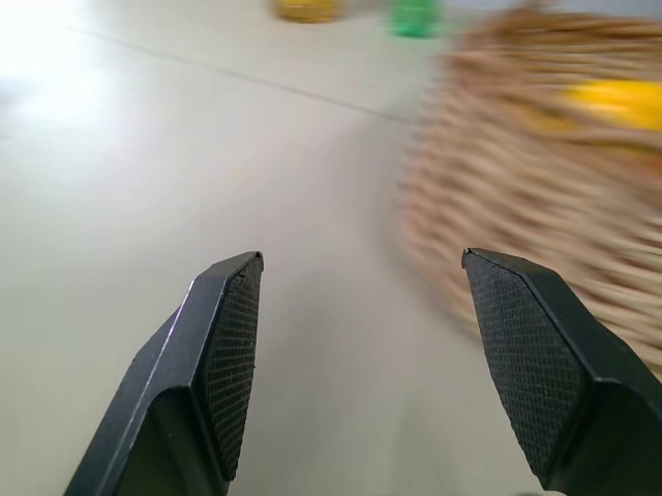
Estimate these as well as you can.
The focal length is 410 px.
Find the distance between the surface at (527, 411) and the camera. Answer in centimeters.
It's roughly 7 centimetres from the lens.
Find the distance between the surface at (609, 333) and the camera. Answer in centimeters.
It's roughly 6 centimetres from the lens.
Find the distance between the surface at (530, 235) and the camera. Answer in centimeters.
It's roughly 14 centimetres from the lens.
Find the distance between the surface at (501, 271) and the camera. Answer in centimeters.
It's roughly 8 centimetres from the lens.
